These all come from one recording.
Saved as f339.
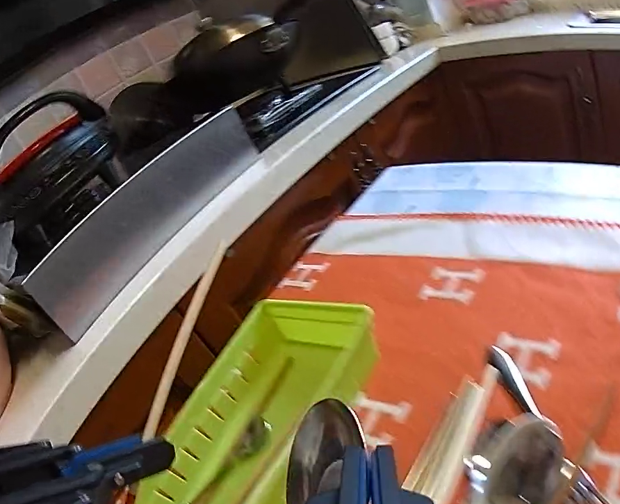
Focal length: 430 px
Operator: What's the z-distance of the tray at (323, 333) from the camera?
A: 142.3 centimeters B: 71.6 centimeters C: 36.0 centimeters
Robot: C
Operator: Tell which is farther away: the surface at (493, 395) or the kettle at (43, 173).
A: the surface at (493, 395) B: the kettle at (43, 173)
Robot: B
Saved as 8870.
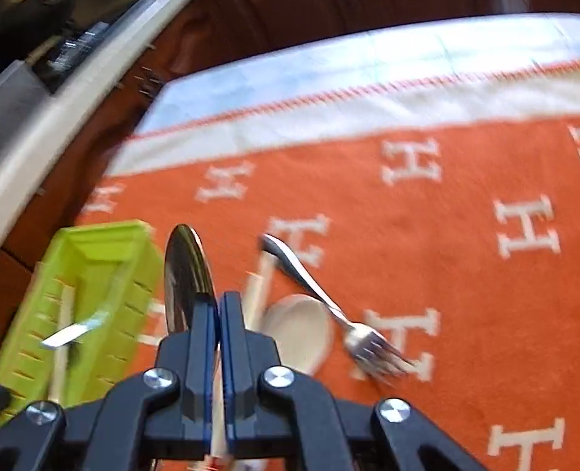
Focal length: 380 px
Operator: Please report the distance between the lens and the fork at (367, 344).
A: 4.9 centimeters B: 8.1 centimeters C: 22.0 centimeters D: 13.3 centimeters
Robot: C
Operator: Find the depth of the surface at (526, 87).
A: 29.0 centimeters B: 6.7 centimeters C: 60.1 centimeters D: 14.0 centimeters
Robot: A
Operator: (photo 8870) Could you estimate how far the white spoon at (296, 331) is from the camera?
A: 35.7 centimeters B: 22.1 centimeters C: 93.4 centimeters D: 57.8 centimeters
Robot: B
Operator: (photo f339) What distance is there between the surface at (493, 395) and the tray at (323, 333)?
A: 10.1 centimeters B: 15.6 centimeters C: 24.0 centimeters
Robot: B
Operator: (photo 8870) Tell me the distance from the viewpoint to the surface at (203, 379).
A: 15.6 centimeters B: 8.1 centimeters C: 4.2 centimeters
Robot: B
